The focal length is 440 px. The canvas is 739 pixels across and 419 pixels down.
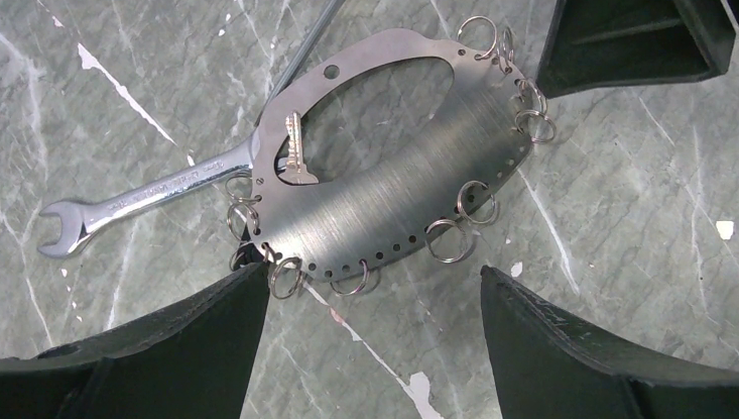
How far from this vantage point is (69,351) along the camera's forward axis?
3.16 inches

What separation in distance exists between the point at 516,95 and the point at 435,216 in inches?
3.21

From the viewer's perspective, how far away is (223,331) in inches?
4.38

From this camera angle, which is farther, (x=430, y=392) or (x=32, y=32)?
(x=32, y=32)

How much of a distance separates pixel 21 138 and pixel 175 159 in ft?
0.358

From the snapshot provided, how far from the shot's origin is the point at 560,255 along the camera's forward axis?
0.221 m

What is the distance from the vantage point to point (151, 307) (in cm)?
25.4

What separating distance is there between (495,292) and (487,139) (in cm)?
13.0

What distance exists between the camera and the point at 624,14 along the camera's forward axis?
0.498 feet

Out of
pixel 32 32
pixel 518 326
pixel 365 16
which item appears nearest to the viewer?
pixel 518 326

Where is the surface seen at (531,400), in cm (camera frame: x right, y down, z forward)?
(3.6, 4.2, 9.3)

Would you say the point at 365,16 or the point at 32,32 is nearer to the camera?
the point at 365,16

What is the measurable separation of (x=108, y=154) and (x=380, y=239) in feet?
0.590

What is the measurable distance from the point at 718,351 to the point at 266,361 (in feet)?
0.756

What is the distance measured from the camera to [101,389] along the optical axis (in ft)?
0.214

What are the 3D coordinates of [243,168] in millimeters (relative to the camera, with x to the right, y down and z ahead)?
(-72, -24, 256)

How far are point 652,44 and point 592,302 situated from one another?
12.4 centimetres

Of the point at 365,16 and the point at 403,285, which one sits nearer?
the point at 403,285

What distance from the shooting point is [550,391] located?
0.082m

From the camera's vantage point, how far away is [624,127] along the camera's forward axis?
22.7cm

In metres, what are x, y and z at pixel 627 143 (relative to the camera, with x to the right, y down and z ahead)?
(0.138, -0.035, 0.226)

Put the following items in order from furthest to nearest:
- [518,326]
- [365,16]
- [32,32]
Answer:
[32,32]
[365,16]
[518,326]

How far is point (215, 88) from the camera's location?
0.272 metres
